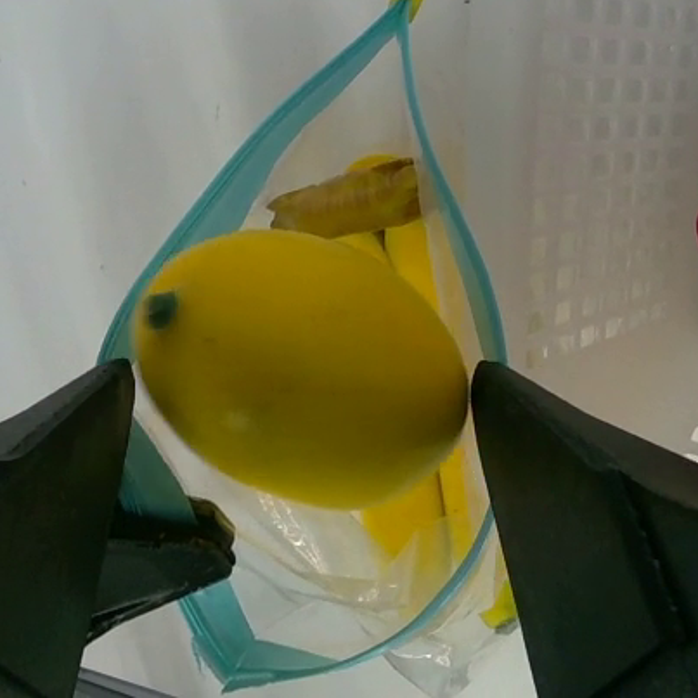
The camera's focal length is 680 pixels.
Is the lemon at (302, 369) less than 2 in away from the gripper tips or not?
yes

